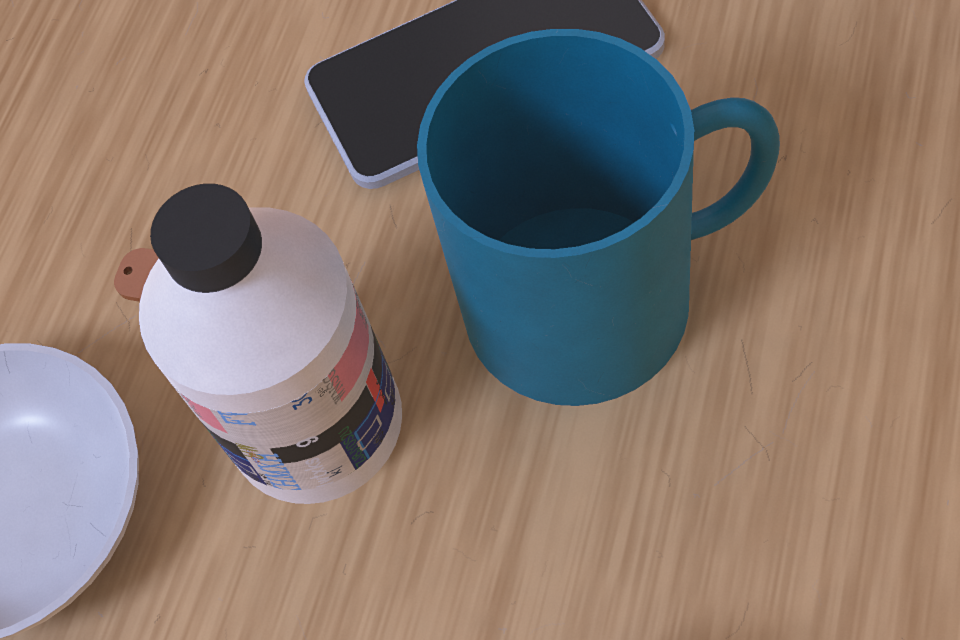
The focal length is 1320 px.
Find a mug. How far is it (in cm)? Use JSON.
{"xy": [575, 180], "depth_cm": 51.9}
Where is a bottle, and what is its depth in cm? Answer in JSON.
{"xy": [268, 344], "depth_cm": 40.4}
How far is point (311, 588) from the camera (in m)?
0.481
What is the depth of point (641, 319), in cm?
45.5
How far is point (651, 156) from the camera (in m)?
0.478
